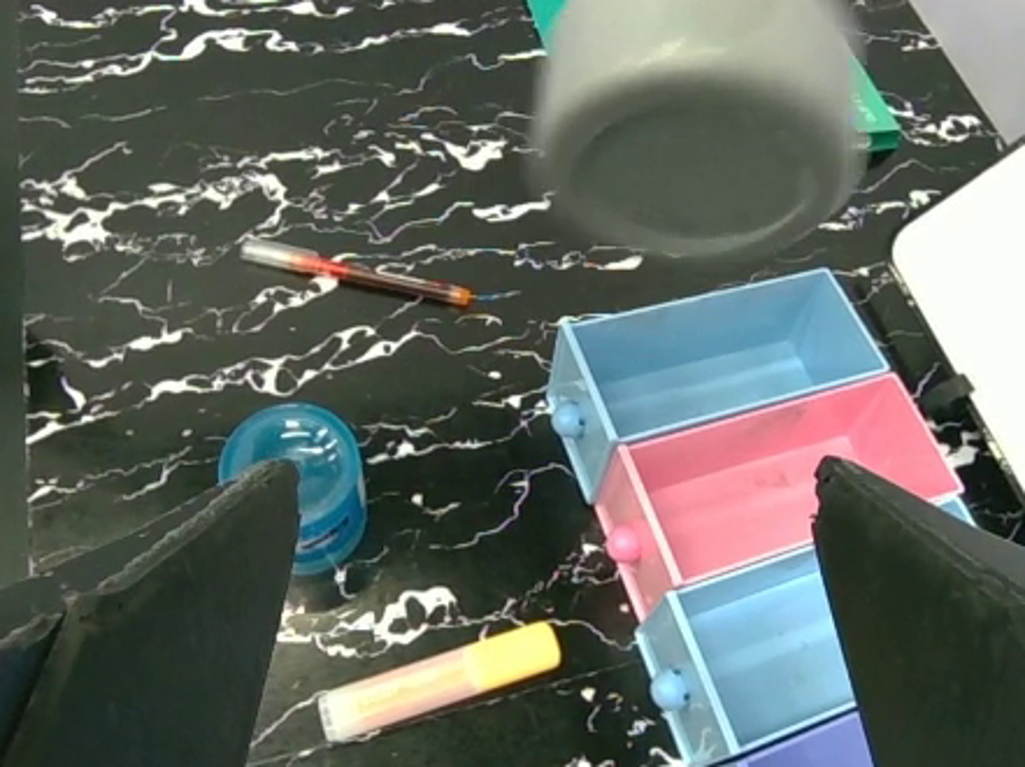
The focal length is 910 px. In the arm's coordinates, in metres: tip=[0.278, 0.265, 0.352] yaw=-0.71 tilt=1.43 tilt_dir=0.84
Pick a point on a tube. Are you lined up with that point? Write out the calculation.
Tube: at (700, 52)
Going straight down, the gripper lands at: (549, 481)
Offset right in the image ≈ 0.002 m
Offset up in the image ≈ 0.001 m
Image right, in the arm's axes = (cos(yaw), sin(yaw)) = (cos(-0.71), sin(-0.71)) = (0.758, -0.652)
Image up, in the arm's axes = (-sin(yaw), cos(yaw)) = (0.652, 0.758)
Move = offset right · image right + offset up · image up = 0.002 · (0.758, -0.652) + 0.001 · (0.652, 0.758) = (0.002, -0.001) m
Goal = tip + move = (0.278, 0.265) + (0.002, -0.001) = (0.280, 0.264) m
Length of the move = √(0.002² + (-0.001)²) = 0.002 m
Lined up (within 0.02 m)? 0.002 < 0.02, so yes
